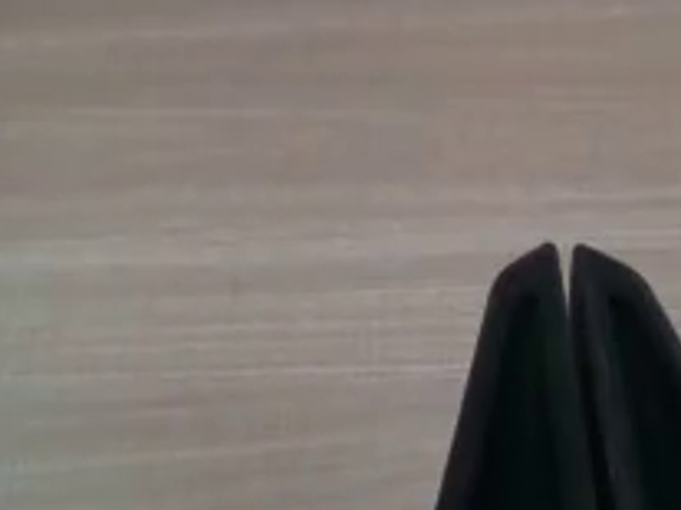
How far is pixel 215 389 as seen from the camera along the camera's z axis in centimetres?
43.1

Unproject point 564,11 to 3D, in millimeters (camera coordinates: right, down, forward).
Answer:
(111, -118, 528)

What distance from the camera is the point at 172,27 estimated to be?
55.5 cm

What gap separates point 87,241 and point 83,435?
0.309 ft

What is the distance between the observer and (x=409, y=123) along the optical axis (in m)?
0.498

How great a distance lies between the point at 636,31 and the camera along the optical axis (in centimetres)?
51.5

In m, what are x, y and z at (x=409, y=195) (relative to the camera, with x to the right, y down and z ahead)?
(0.032, -0.025, 0.475)

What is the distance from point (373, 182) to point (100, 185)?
12.2 centimetres

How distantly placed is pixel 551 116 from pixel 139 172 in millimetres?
187

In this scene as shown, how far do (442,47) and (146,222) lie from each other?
0.162 meters

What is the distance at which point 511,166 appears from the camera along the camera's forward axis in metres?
0.477

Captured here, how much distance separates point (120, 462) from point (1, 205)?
0.479 feet

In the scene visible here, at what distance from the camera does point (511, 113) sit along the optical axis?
0.495m

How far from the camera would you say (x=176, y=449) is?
41.9cm

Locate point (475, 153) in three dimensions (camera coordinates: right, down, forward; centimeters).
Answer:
(6.2, -4.5, 48.4)

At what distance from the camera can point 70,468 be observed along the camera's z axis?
42.0 cm

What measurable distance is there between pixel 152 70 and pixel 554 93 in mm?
192

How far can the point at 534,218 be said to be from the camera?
0.459 m
